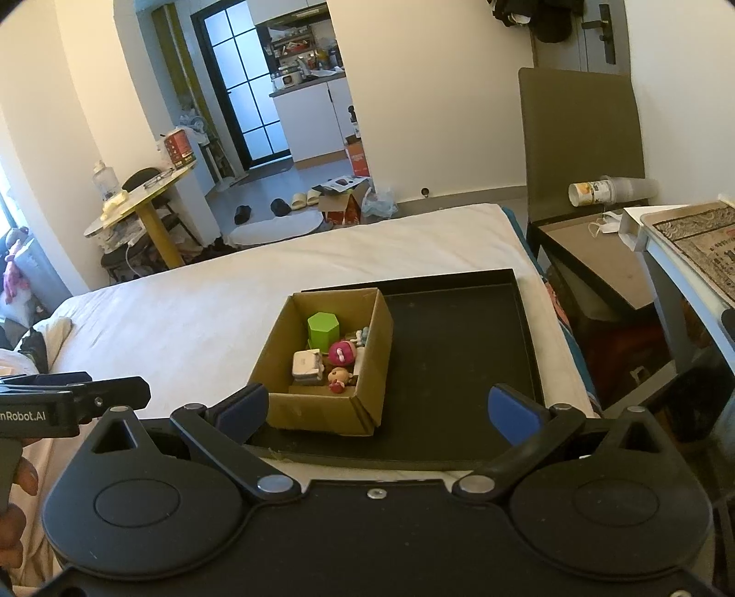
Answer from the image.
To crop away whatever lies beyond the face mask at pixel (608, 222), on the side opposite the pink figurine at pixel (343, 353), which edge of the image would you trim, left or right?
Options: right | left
right

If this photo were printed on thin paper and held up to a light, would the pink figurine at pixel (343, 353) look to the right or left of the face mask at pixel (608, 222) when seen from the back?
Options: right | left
right

